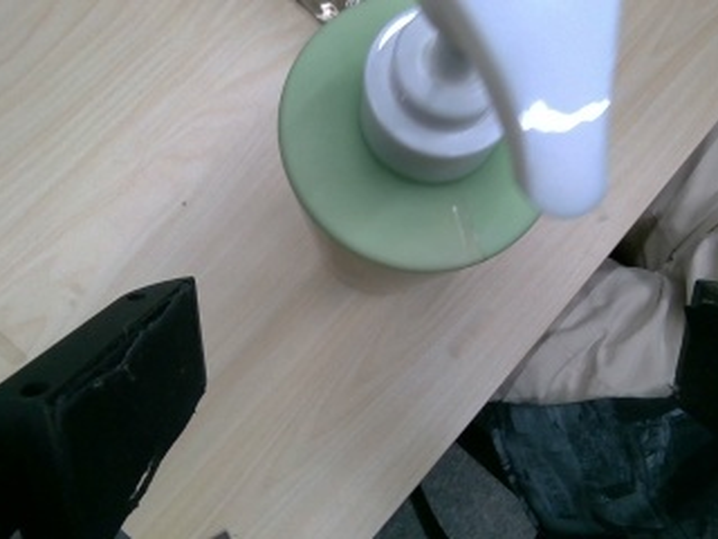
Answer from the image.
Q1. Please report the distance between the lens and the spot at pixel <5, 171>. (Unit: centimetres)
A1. approx. 31.6 cm

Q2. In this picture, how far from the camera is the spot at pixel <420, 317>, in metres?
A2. approx. 0.310 m

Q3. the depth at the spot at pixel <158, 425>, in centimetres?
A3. approx. 7.9 cm

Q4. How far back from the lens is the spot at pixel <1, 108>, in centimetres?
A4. approx. 31.9 cm

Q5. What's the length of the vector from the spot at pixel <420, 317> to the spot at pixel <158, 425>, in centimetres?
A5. approx. 24.2 cm

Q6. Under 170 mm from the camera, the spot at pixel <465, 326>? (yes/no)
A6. no

